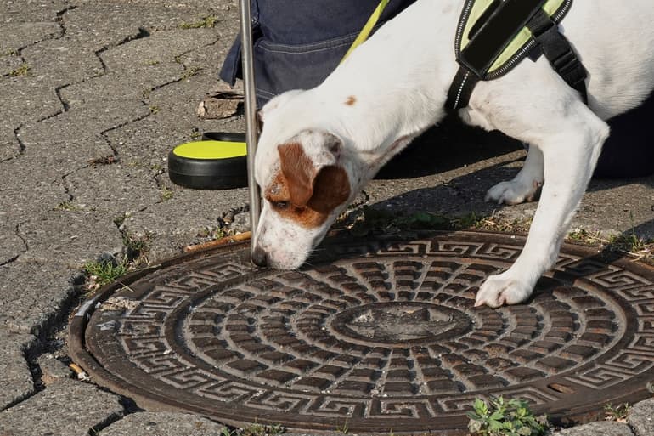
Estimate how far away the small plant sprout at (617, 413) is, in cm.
261.5
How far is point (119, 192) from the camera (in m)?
4.422
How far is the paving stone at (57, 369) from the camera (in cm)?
300.8
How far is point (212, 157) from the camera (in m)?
4.348
